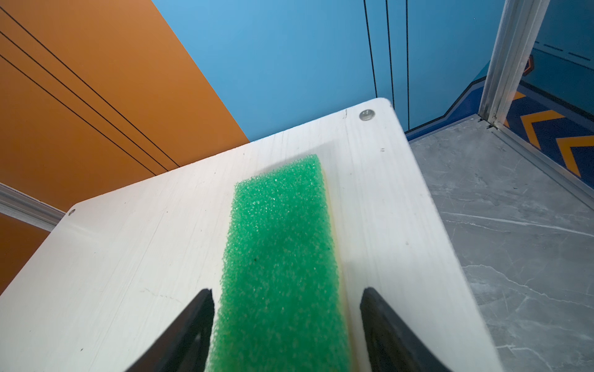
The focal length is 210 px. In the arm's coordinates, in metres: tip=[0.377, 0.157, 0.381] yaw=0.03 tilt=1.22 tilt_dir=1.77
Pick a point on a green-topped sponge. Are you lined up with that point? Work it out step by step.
Green-topped sponge: pixel (279, 258)
Spot straight below the gripper: (293, 303)
Gap right in the picture ≈ -0.008 m
Gap up in the picture ≈ 0.021 m
Picture right, in the arm's axes = (cos(yaw), sin(yaw)) = (cos(0.03), sin(0.03)) = (1.000, 0.030)
Picture up, in the arm's axes = (-sin(yaw), cos(yaw)) = (-0.030, 1.000)
Move = gap right × picture right + gap up × picture up = -0.008 × (1.000, 0.030) + 0.021 × (-0.030, 1.000) = (-0.009, 0.021) m
New position = tip + move = (0.377, 0.157) + (-0.009, 0.021) = (0.368, 0.178) m
Length of the move = √((-0.009)² + 0.021²) = 0.023 m
Lined up (within 0.02 m)? 0.023 ≥ 0.02, so no
